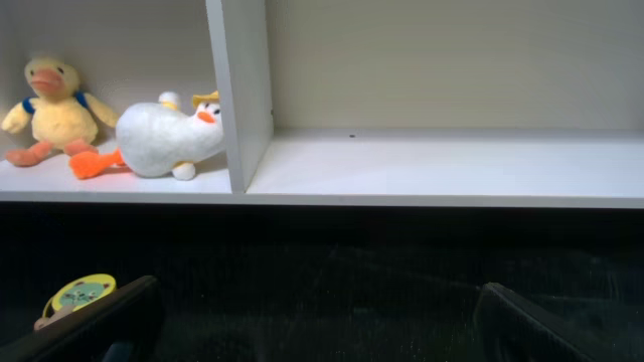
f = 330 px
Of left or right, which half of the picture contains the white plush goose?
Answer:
left
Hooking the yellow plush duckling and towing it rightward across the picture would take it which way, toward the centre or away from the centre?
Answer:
toward the centre
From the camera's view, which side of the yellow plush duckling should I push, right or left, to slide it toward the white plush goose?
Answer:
left
